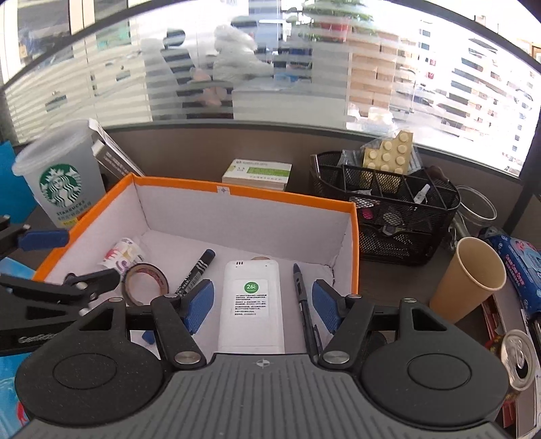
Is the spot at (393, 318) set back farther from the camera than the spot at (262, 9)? no
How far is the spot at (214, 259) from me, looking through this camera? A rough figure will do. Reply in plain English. The estimated depth of the spot at (214, 259) from the camera is 13 inches.
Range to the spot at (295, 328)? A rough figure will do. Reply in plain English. From the viewpoint of this photo, the spot at (295, 328) is 10 inches away.
